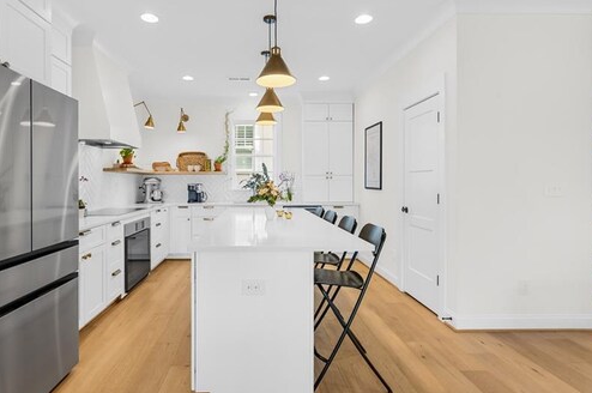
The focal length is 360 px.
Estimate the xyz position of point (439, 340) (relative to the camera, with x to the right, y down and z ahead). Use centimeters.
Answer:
(108, 110, 294)

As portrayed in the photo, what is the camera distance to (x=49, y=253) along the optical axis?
1912 millimetres

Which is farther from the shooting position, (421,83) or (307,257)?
(421,83)

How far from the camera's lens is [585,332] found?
10.5 ft

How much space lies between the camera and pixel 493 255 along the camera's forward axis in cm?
316

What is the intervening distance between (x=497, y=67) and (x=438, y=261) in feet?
5.67

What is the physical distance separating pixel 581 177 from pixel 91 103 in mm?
4507

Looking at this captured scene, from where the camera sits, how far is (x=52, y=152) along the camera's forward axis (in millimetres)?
1895

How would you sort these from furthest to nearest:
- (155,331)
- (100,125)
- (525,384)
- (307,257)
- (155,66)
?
(155,66) > (100,125) > (155,331) > (525,384) > (307,257)

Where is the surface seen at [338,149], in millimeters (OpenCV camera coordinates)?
(668, -780, 5920)

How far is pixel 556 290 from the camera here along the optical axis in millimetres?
3221

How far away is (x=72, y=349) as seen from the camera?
219 cm

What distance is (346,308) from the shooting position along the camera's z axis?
3.53 metres

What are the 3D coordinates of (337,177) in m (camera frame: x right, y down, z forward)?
(0.65, -0.31, 5.94)

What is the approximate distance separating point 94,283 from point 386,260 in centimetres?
335

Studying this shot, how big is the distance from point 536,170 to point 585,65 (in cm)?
96

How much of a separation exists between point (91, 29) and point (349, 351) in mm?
3554

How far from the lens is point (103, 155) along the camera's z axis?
14.6ft

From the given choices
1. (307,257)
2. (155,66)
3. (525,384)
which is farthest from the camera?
(155,66)

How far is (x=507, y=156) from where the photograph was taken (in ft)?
10.3

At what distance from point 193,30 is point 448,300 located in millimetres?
3341

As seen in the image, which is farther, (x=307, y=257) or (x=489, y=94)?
(x=489, y=94)

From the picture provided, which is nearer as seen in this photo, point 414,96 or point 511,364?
point 511,364
